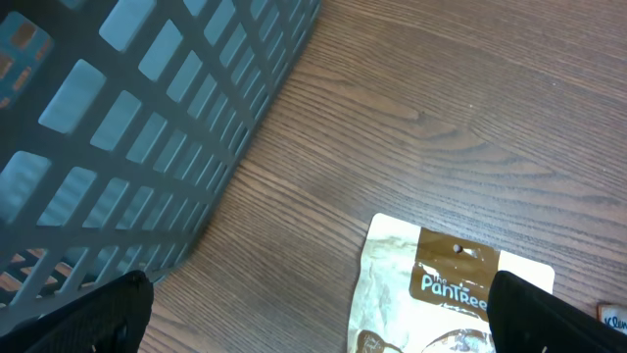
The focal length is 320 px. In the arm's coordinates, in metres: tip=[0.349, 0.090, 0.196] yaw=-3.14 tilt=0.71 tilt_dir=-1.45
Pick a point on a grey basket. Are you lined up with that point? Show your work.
Grey basket: pixel (142, 79)
Spot straight below the gripper: (335, 269)
Error right in the image ≈ -0.078 m
Error up in the image ≈ 0.084 m
Image right, in the arm's axes = (cos(yaw), sin(yaw)) = (cos(-3.14), sin(-3.14)) = (-1.000, -0.002)
Image up, in the arm's axes = (-sin(yaw), cos(yaw)) = (0.002, -1.000)
Move = error right × image right + error up × image up = -0.078 × (-1.000, -0.002) + 0.084 × (0.002, -1.000) = (0.078, -0.084) m
Target = tip + move = (0.349, 0.090) + (0.078, -0.084) = (0.427, 0.006) m
Distance to move = √(0.078² + (-0.084)²) = 0.115 m
Lined up (within 0.02 m)? 0.115 ≥ 0.02, so no
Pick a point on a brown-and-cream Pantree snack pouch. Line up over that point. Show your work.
Brown-and-cream Pantree snack pouch: pixel (429, 270)
Spot straight below the gripper: (335, 269)
Error right in the image ≈ 0.080 m
Error up in the image ≈ 0.001 m
Image right, in the arm's axes = (cos(yaw), sin(yaw)) = (cos(-3.14), sin(-3.14)) = (-1.000, -0.002)
Image up, in the arm's axes = (-sin(yaw), cos(yaw)) = (0.002, -1.000)
Move = error right × image right + error up × image up = 0.080 × (-1.000, -0.002) + 0.001 × (0.002, -1.000) = (-0.080, -0.001) m
Target = tip + move = (0.349, 0.090) + (-0.080, -0.001) = (0.269, 0.089) m
Distance to move = √((-0.080)² + (-0.001)²) = 0.080 m
Lined up before moving (within 0.02 m)? 0.080 ≥ 0.02, so no
